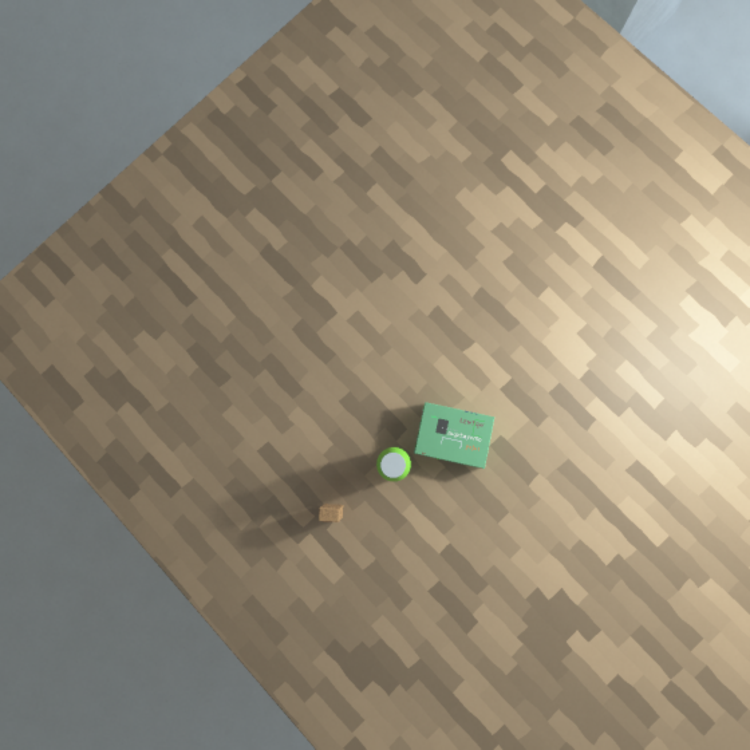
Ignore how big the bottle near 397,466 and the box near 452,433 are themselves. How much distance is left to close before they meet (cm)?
1
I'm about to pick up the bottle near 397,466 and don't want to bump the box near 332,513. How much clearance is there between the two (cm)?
7
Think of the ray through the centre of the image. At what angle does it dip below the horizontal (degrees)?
82
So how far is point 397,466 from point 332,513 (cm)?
12
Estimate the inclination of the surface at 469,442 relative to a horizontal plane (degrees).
0
